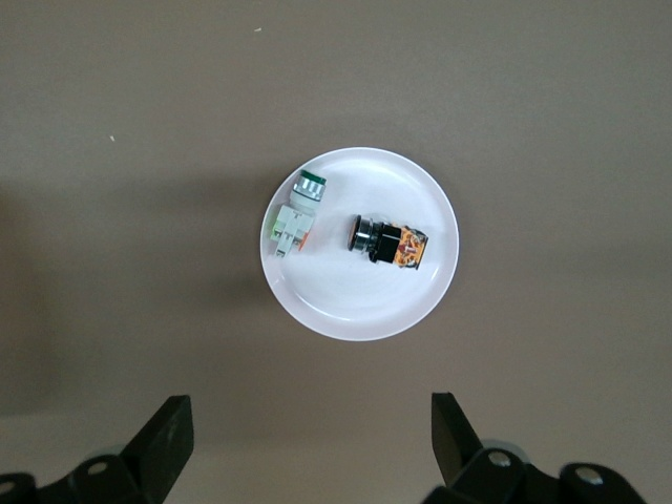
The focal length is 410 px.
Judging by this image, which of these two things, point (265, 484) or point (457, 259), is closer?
point (457, 259)

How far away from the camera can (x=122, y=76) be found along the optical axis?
363mm

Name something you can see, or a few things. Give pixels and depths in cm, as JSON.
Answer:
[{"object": "orange switch", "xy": [386, 242], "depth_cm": 36.3}, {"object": "pink plate", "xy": [315, 299], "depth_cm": 40.8}]

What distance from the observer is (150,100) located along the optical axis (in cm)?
36.8

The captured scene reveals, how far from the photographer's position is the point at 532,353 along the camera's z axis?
16.45 inches

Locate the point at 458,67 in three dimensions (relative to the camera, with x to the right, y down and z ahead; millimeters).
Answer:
(106, -164, 356)

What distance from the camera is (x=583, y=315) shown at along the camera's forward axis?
407 mm

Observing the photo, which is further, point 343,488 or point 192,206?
point 343,488

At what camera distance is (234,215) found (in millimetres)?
392

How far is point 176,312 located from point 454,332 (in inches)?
11.21

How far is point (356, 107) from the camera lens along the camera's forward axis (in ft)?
1.202

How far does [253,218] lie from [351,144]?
0.117 m

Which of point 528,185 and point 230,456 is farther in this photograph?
point 230,456

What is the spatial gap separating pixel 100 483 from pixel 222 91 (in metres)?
0.338

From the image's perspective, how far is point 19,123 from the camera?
37.5 cm

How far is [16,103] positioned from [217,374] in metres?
0.322

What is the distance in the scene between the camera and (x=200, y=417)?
1.460ft

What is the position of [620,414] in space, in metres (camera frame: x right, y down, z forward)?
(0.302, 0.173, 0.432)
